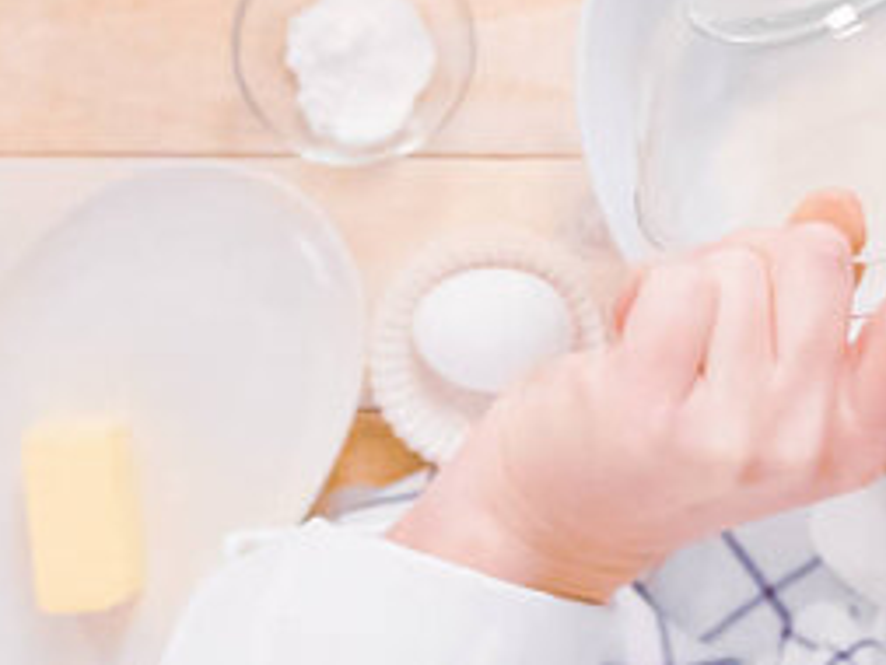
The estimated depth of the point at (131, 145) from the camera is 982 millimetres.
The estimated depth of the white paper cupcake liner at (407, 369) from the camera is 955 millimetres.
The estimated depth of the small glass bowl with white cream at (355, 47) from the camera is 960 millimetres.
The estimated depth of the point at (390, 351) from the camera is 954 millimetres.
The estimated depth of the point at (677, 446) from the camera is 731 millimetres.
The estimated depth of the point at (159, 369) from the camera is 965 millimetres.
